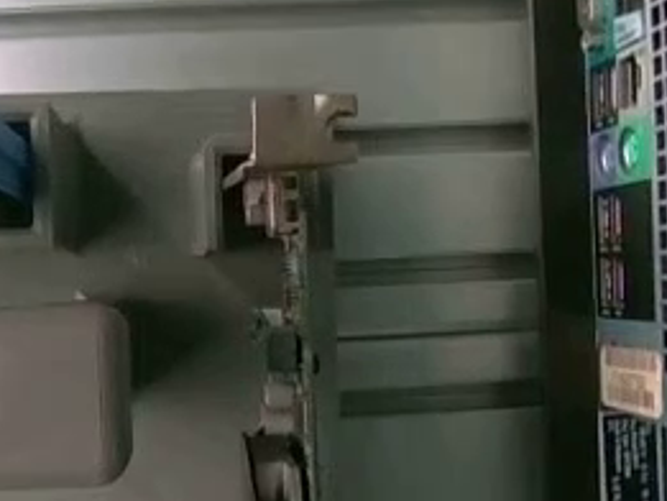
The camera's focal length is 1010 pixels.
1. What distance separates the point at x=111, y=476 from the camera (cm)? Answer in a sentence.
I'd estimate 15.9 centimetres.
2. What distance separates the point at x=113, y=167 from the camera (cm)? Answer in a sentence.
I'd estimate 29.7 centimetres.
3. What distance separates the point at x=609, y=484 from the camera (cm)? Answer in a sentence.
I'd estimate 30.1 centimetres.
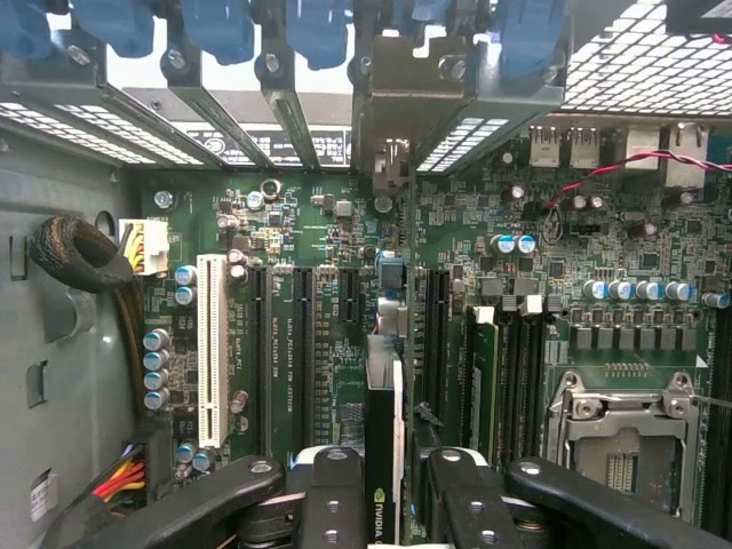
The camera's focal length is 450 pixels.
4. What distance separates the green motherboard seen at x=343, y=241 from the camera (cm)? Answer in a sentence.
I'd estimate 20.9 centimetres.
5. What distance separates the point at x=602, y=429 from the camera (cm)? Answer in a sentence.
I'd estimate 21.4 centimetres.
6. What distance separates the point at x=108, y=235 from the camera (cm)? Answer in a sentence.
I'd estimate 19.3 centimetres.
